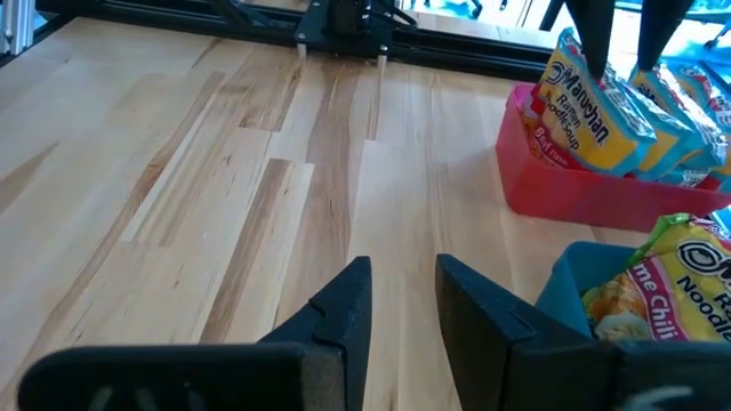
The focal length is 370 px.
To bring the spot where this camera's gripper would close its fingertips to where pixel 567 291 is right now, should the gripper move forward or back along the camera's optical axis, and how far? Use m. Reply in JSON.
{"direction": "forward", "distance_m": 0.119}

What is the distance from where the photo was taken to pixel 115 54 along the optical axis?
0.443 meters

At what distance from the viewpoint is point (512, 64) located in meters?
0.512

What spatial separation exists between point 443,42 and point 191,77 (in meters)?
0.340

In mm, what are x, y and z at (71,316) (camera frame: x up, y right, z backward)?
(-73, -198, -240)

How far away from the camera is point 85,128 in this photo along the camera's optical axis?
355 mm

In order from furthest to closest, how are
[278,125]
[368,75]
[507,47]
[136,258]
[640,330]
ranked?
[507,47] > [368,75] > [278,125] > [136,258] > [640,330]

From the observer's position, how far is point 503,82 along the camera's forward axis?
1.664 feet

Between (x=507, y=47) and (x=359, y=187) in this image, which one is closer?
(x=359, y=187)

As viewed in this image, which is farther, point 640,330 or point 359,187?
point 359,187

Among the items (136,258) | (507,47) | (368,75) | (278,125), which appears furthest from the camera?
(507,47)

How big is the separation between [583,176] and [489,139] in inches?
5.11

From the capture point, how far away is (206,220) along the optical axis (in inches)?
11.89

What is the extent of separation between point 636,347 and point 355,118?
399 millimetres

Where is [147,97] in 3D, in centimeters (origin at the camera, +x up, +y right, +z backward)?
(11.7, -24.4, -39.8)

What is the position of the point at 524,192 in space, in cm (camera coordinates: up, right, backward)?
(1.2, 13.8, -33.4)

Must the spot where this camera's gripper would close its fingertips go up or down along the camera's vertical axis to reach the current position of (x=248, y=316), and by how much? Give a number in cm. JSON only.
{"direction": "down", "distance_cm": 5.8}

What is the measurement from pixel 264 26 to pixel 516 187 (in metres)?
0.384

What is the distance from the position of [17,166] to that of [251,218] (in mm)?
210

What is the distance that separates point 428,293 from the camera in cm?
28.2

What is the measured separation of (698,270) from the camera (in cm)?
20.5

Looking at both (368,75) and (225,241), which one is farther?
(368,75)

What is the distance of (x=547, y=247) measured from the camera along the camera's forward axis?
0.326 meters

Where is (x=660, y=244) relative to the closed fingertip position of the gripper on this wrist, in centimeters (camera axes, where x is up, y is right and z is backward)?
(-0.5, 16.4, -11.2)

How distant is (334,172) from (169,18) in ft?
1.135

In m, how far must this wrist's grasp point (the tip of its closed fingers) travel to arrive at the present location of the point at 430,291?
0.184

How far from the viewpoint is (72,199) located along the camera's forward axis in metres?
0.300
